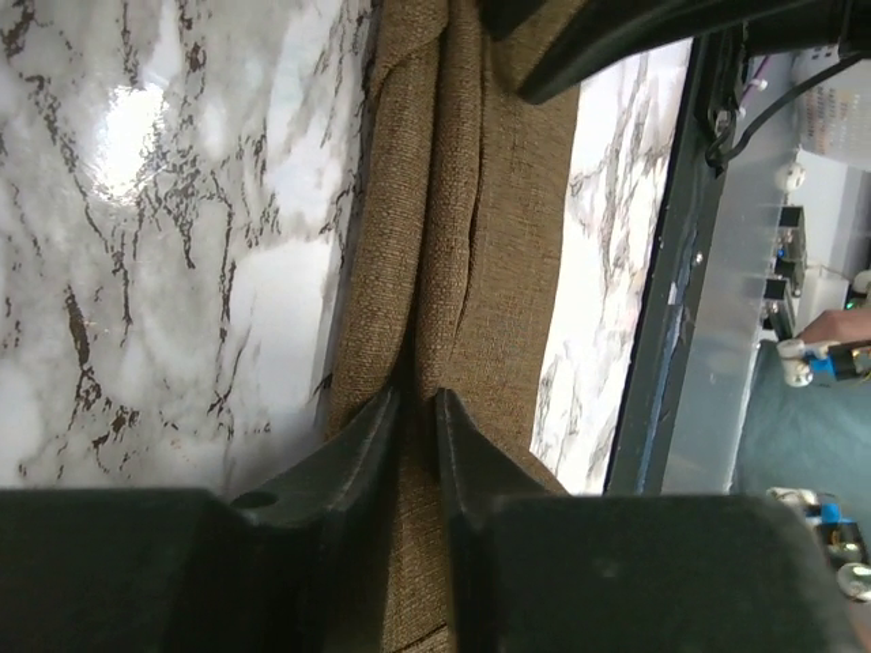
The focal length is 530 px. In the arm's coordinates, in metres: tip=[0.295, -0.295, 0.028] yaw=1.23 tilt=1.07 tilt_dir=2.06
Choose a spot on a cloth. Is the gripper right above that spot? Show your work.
Cloth: at (449, 309)
Where the gripper would land: (416, 400)
Gap right in the picture ≈ 0.009 m
Gap up in the picture ≈ 0.025 m
Picture right, in the arm's axes = (cos(yaw), sin(yaw)) = (cos(1.23), sin(1.23)) = (0.334, 0.942)
Picture up, in the arm's axes = (-sin(yaw), cos(yaw)) = (-0.942, 0.334)
Move = gap right · picture right + gap up · picture up = 0.009 · (0.334, 0.942) + 0.025 · (-0.942, 0.334) = (-0.021, 0.017) m
Goal = tip + move = (0.295, -0.295) + (-0.021, 0.017) = (0.274, -0.278) m
Length of the move = √((-0.021)² + 0.017²) = 0.027 m
Lined up (within 0.02 m)? 0.027 ≥ 0.02, so no
